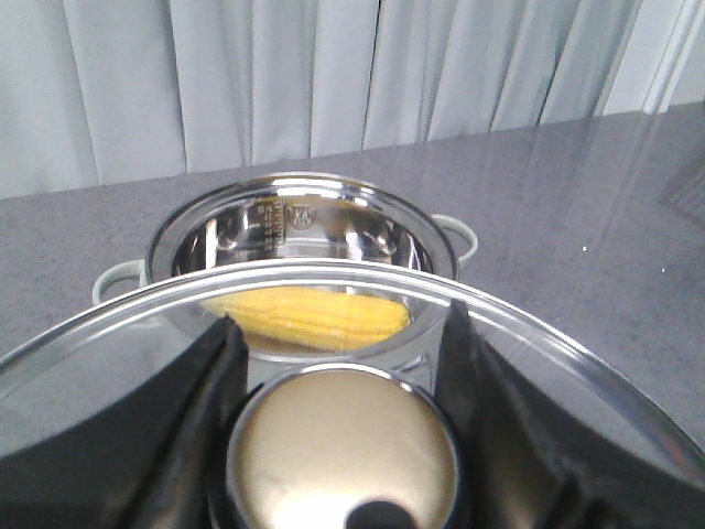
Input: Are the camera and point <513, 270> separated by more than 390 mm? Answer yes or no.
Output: Yes
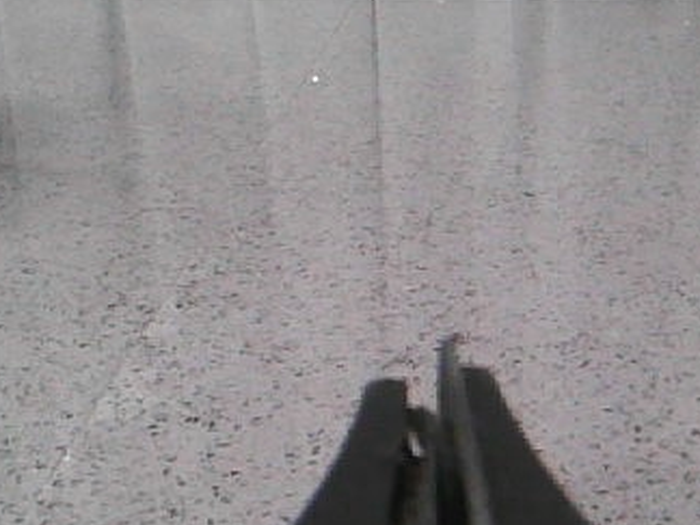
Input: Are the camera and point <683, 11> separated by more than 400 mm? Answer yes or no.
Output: Yes
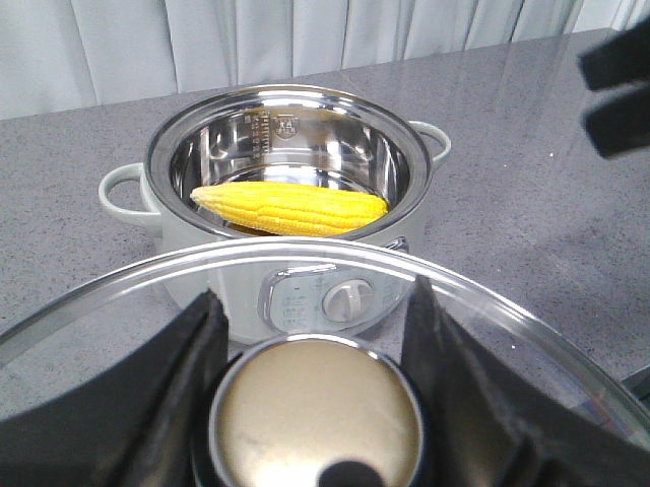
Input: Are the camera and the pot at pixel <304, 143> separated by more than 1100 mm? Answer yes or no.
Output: No
